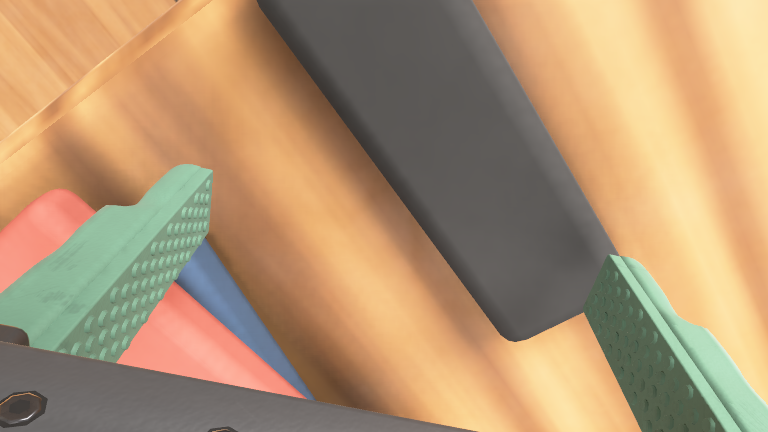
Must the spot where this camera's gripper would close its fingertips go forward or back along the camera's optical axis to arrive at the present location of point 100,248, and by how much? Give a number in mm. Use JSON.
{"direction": "back", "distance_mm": 50}

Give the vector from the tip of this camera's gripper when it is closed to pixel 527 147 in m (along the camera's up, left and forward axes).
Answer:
(0.028, -0.036, 0.006)

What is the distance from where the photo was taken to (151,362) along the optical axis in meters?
0.17

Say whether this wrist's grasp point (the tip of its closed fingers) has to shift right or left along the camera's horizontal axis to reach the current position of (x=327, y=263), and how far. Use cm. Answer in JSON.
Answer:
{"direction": "left", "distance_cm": 2.7}

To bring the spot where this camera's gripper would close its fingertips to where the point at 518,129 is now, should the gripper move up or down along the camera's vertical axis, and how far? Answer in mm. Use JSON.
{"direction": "up", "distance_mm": 33}

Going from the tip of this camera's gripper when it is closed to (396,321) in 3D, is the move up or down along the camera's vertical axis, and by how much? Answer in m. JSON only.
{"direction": "down", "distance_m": 0.034}

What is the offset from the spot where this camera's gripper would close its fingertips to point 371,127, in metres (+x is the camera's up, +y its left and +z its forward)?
(0.033, 0.010, 0.005)

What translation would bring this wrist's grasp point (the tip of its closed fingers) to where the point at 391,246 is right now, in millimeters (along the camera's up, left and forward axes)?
(-4, 4, 43)

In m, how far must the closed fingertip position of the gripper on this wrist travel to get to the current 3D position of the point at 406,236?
0.04

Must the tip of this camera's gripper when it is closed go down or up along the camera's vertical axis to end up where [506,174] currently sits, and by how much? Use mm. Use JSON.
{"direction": "up", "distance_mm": 20}

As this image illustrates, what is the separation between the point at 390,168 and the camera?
163 mm

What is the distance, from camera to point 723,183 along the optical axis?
0.18m

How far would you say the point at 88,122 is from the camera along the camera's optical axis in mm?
179

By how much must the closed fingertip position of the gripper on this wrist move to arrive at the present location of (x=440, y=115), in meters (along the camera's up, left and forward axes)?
(0.036, -0.010, 0.002)

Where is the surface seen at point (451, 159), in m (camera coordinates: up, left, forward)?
(0.017, -0.020, 0.160)

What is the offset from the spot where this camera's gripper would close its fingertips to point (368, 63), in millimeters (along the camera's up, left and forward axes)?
(50, 11, -4)

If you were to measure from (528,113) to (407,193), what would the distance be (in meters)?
0.04

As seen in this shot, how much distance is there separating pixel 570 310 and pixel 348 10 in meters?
0.12

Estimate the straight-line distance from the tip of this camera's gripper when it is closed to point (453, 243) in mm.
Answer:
26
